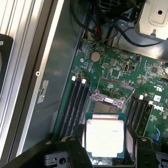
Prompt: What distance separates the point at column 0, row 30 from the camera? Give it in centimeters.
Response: approximately 33.1 cm

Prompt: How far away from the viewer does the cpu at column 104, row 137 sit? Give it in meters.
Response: approximately 0.135 m

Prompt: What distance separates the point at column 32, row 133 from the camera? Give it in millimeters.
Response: approximately 179 mm

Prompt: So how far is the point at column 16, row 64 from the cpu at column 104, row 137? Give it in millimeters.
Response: approximately 279 mm

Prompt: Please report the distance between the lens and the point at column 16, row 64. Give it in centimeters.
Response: approximately 32.9 cm

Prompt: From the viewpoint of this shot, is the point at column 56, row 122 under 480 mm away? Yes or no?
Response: yes

